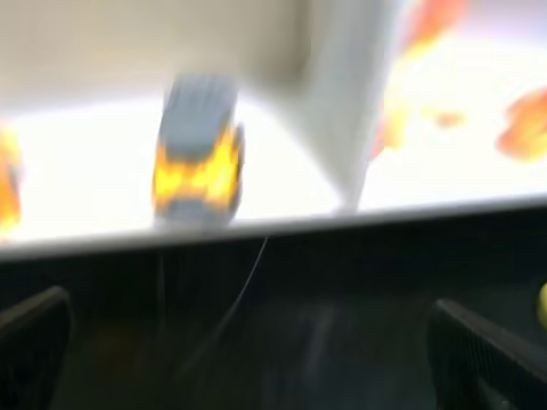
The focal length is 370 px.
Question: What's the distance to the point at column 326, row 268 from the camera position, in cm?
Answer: ~37.1 centimeters

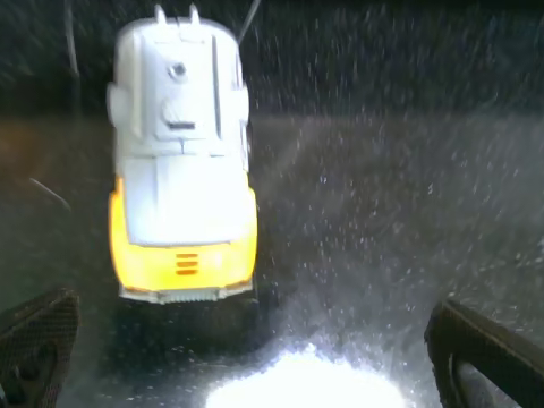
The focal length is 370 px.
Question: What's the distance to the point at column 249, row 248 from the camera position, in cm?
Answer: ~13.9 centimeters

